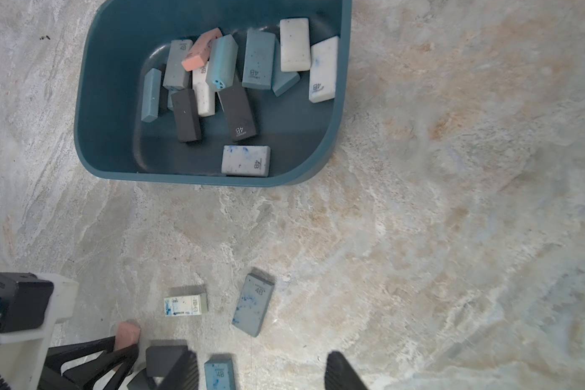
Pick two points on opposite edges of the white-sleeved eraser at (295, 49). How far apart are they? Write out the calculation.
True size ≈ 4.4 cm
Edge pixels: (294, 18), (296, 71)
Apparent size = √((296 - 294)² + (71 - 18)²) = 53 px
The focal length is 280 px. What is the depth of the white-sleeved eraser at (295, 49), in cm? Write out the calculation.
Depth = focal length · true size / apparent size = 280 · 4.4 / 53 = 23.2 cm
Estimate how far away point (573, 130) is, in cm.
18.3
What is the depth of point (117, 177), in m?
0.24
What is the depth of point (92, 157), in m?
0.26
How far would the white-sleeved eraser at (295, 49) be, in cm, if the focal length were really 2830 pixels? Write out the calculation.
Depth = focal length · true size / apparent size = 2830 · 4.4 / 53 = 234.9 cm
